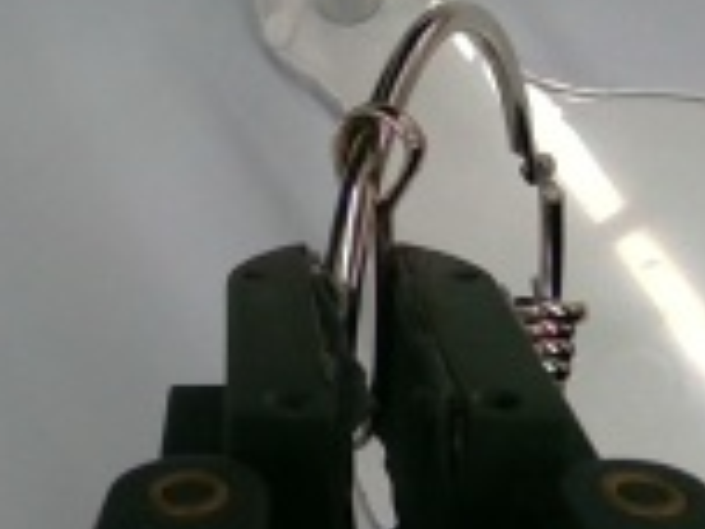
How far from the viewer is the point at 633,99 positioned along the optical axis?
0.307m

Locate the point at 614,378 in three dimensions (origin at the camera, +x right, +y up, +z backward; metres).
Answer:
(0.073, -0.032, -0.292)

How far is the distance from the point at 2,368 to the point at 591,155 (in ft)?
0.649

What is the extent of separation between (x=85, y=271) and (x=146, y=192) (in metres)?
0.033

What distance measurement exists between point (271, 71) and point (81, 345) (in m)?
0.108

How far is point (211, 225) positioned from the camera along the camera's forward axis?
0.323 meters

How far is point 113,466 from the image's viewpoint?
31.6 cm

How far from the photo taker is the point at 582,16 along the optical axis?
31.8cm

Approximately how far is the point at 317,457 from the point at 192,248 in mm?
248

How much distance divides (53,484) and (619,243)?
0.190 m

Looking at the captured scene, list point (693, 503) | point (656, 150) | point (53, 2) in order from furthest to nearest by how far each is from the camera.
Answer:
point (53, 2)
point (656, 150)
point (693, 503)

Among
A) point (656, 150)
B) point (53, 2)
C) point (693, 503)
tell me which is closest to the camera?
point (693, 503)

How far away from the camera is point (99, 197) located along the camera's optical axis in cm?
32.8

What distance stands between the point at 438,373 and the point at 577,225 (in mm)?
221

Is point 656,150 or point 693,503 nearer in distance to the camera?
point 693,503

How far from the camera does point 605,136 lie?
0.304 m

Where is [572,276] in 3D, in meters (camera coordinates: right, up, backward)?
(0.063, -0.003, -0.298)

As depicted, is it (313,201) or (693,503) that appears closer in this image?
(693,503)

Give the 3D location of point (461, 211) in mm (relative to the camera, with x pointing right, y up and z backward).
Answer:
(32, 16, -304)

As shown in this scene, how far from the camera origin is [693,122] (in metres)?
0.303

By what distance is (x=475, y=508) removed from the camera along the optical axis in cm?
8.0

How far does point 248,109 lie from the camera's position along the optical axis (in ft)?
1.071
